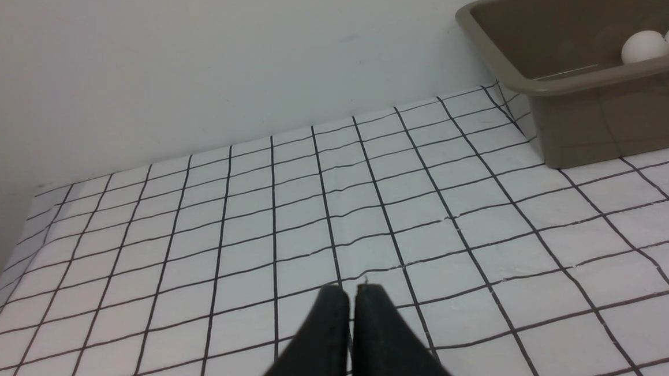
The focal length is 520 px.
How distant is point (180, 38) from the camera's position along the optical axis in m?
0.52

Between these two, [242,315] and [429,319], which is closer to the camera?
[429,319]

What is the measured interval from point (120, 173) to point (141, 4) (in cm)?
19.3

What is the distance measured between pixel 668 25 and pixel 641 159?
0.21 meters

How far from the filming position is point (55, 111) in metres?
0.55

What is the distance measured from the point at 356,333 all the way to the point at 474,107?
471mm

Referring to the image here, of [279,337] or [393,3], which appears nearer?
[279,337]

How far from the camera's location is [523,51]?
0.53 metres

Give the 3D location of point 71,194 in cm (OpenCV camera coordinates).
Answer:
(-29.0, 0.7, 58.0)

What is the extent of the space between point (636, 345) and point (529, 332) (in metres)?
0.05

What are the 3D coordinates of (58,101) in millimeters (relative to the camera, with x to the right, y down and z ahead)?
(-285, -90, 545)

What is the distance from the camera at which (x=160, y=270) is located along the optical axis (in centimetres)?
42.8

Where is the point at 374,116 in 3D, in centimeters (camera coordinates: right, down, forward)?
(4.4, -7.9, 57.0)

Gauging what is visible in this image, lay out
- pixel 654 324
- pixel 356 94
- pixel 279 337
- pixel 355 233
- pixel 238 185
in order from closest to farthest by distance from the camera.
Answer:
1. pixel 654 324
2. pixel 279 337
3. pixel 355 233
4. pixel 238 185
5. pixel 356 94

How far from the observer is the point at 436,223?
1.302 feet

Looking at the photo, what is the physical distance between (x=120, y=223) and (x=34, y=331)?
0.13m

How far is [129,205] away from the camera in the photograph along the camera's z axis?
20.83 inches

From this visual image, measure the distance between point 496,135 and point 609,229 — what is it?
0.516ft

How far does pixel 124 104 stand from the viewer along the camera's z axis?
21.74 inches

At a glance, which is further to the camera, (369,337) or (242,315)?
(242,315)

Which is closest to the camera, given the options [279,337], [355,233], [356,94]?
[279,337]

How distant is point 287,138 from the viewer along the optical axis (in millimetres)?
573

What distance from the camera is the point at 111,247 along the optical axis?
18.67 inches
